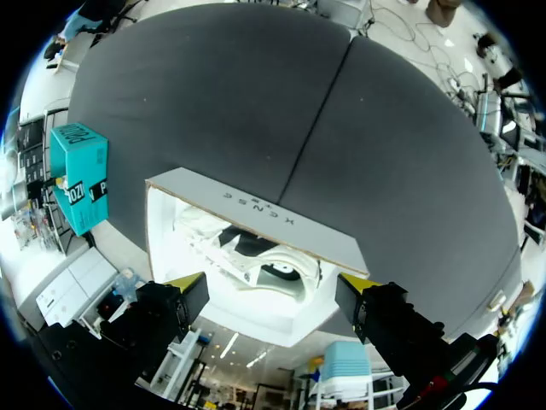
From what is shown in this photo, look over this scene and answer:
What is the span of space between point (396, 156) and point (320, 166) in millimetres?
141

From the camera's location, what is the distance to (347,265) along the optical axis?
22.8 cm

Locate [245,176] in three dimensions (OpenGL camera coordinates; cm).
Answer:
(-5.0, 5.8, -31.1)

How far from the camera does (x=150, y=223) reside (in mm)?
279

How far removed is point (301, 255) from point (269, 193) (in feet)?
0.400

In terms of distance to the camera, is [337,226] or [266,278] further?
[337,226]

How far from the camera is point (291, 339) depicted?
1.172ft

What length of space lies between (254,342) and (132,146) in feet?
8.136

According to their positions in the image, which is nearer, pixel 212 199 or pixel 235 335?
pixel 212 199

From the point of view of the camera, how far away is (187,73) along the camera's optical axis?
248mm

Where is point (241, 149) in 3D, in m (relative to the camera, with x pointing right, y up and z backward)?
(-0.054, 0.102, -0.294)

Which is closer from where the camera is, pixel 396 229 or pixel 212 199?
pixel 212 199

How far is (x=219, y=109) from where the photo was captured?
27.2cm

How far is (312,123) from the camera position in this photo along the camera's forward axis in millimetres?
259

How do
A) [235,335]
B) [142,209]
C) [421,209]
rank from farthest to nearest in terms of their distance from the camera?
1. [235,335]
2. [142,209]
3. [421,209]

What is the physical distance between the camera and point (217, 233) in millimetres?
291

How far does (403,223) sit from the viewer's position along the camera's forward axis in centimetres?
28.9

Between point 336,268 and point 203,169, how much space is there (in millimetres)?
324

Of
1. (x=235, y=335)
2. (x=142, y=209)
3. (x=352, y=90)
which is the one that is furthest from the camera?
(x=235, y=335)

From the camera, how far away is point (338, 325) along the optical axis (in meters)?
0.427

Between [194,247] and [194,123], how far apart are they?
8.96 inches

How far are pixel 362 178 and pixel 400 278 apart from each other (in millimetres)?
277

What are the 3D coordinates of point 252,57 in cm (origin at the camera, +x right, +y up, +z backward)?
(-3.6, 26.1, -22.7)
